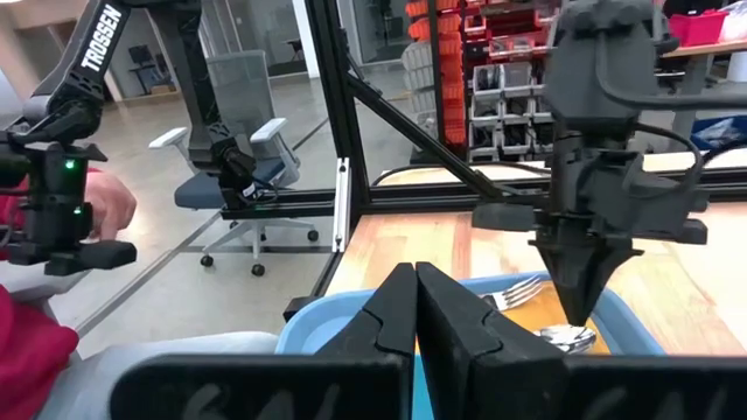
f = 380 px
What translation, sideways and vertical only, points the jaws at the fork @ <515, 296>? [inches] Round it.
right: 6, down: 7
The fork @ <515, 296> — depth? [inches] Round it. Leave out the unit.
16
